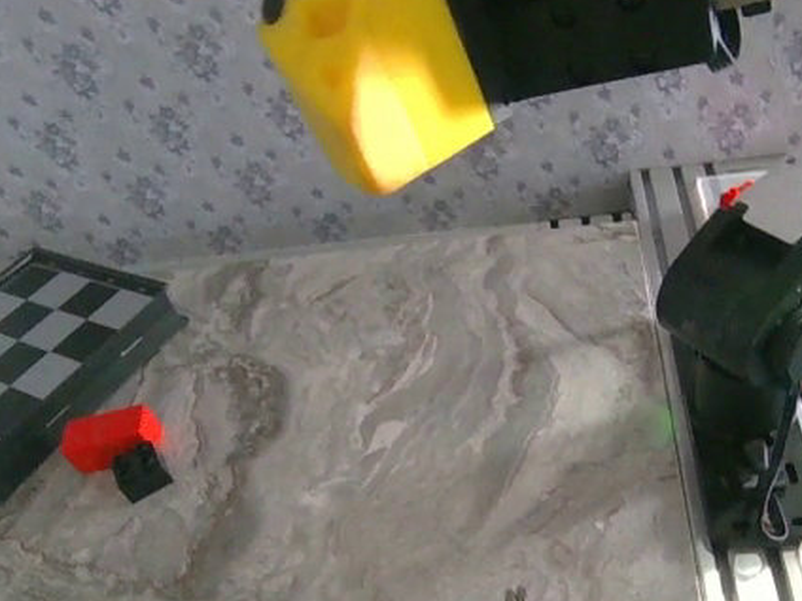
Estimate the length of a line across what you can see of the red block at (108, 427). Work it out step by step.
Physical size ≈ 3.4 cm
Edges: (105, 412), (115, 456)
Apparent size = √((115 - 105)² + (456 - 412)²) = 45 px
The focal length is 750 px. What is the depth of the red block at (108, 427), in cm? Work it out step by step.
Distance from the camera = focal length · physical size / apparent size = 750 · 3.4 / 45 = 56.7 cm
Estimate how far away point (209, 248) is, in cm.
79.7
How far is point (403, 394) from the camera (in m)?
0.561
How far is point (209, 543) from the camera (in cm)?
49.5
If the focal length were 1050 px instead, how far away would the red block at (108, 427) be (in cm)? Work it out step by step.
Distance from the camera = focal length · physical size / apparent size = 1050 · 3.4 / 45 = 79.3 cm
